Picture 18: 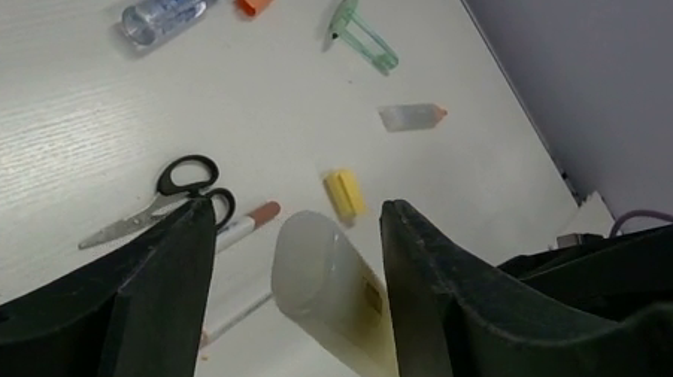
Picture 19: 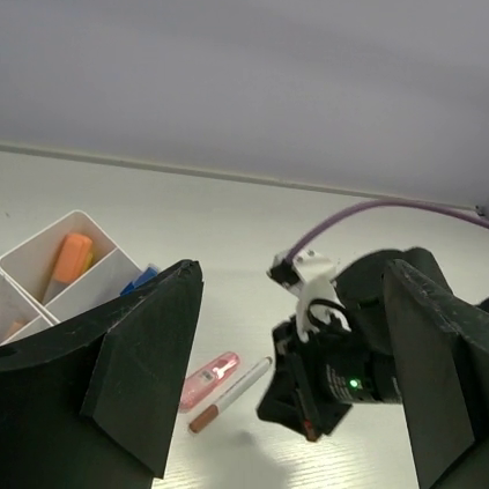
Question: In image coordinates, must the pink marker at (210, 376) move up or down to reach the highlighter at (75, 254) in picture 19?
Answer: up

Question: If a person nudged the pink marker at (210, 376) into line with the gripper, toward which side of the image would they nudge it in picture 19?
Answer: right

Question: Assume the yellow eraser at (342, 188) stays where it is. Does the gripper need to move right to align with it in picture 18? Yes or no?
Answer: yes

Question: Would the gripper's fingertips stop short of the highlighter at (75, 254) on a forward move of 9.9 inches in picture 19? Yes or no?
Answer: no

